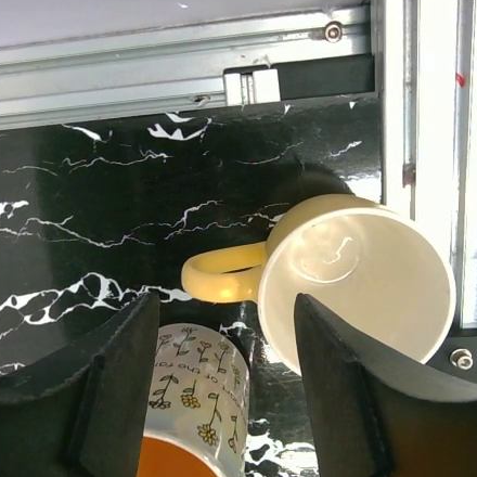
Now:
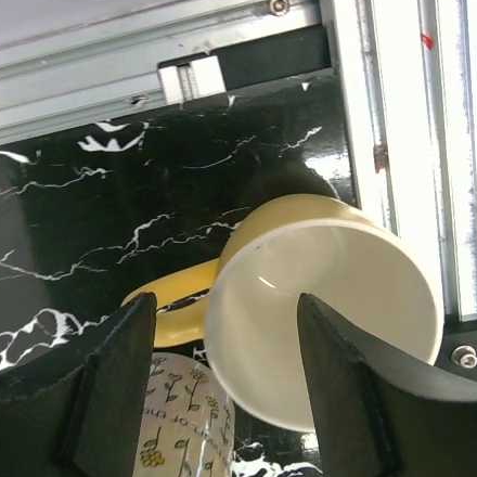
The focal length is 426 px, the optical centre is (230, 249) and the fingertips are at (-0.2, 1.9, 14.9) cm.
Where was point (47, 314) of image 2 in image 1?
[93, 278]
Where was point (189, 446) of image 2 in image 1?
[219, 399]
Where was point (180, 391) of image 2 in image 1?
[210, 356]
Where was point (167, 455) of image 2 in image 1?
[202, 402]
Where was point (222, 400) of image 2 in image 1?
[243, 371]
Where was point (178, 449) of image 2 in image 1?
[210, 399]
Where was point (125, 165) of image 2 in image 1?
[185, 153]
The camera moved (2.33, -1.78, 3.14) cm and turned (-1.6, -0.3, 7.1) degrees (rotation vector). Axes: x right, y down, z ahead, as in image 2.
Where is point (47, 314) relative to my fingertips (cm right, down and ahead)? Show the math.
Same point in image 1: (93, 278)
Lens distortion: small
Corrected for the turn = (93, 278) rotated by (1.6, 0.3, -7.1) degrees = (100, 283)
Parallax in x = 100 - 47 = 53 px
Pixels from centre = 100 - 230 = -130 px
Depth = (focal length * move right - pixels from centre * move ahead) / parallax = (426 * 2.33 - (-130) * 3.14) / 53 = (992.58 - (-408.2)) / 53 = 1400.78 / 53 = 26.4 cm
Right of the camera ≈ -11.5 cm
Down from the camera ≈ 4.1 cm
Offset = (right, down, depth) - fingertips = (-11.5, 4.1, 26.4) - (-0.2, 1.9, 14.9) = (-11.3, 2.2, 11.5) cm
Would closing now pinch that exact spot? no
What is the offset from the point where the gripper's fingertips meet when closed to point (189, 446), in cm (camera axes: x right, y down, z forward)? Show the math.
Same point in image 1: (219, 399)
Lens distortion: small
Corrected for the turn = (219, 399) rotated by (1.6, 0.3, -7.1) degrees = (239, 386)
Parallax in y = 386 - 446 = -60 px
Pixels from centre = 386 - 249 = 137 px
Depth = (focal length * move down - pixels from centre * move ahead) / parallax = (426 * (-1.78) - 137 * 3.14) / (-60) = (-758.28 - 430.18) / (-60) = -1188.46 / (-60) = 19.8 cm
Right of the camera = (x - centre x) * depth / focal length = (189 - 230) * 19.8 / 426 = -1.9 cm
Down from the camera = (y - centre y) * depth / focal length = (446 - 249) * 19.8 / 426 = 9.2 cm
Offset = (right, down, depth) - fingertips = (-1.9, 9.2, 19.8) - (-0.2, 1.9, 14.9) = (-1.7, 7.3, 4.9) cm
Would closing now pinch that exact spot? no
